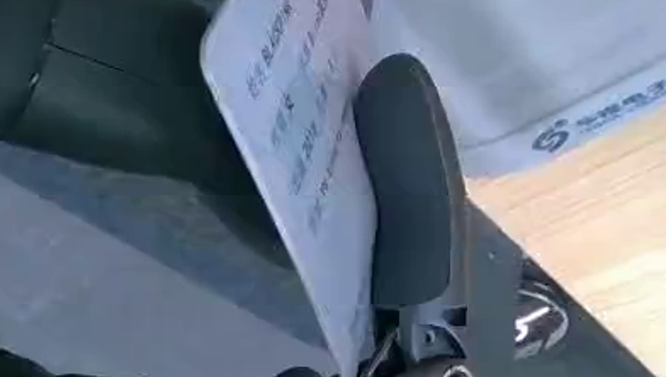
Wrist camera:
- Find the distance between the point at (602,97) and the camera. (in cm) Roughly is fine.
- 18 cm
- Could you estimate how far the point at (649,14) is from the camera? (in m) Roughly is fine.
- 0.16 m
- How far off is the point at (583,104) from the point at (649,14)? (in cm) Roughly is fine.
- 3 cm
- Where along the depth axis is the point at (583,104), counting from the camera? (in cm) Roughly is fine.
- 18 cm
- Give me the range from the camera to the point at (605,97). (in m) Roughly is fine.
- 0.18 m
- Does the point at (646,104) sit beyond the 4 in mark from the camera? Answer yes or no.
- yes
